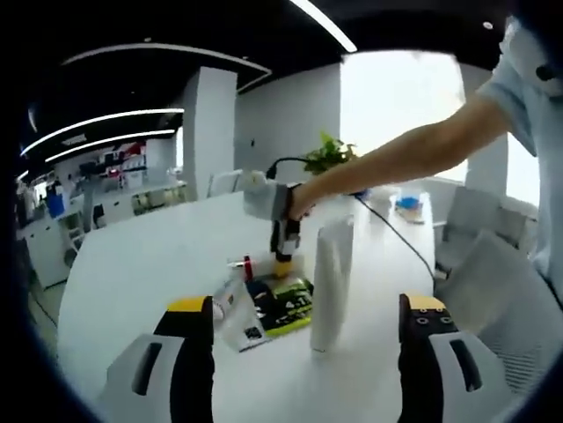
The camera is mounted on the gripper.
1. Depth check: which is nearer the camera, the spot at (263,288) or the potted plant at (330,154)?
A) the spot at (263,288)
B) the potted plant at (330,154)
A)
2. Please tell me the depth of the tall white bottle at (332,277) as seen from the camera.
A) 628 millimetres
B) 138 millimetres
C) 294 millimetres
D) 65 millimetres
B)
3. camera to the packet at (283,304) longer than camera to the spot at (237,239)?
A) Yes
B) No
B)
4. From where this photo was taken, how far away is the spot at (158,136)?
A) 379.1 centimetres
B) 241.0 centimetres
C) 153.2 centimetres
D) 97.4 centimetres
A)
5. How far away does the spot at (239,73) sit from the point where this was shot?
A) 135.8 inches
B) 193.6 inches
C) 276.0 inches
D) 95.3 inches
D)
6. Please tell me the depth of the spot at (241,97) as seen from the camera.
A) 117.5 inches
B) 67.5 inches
A)
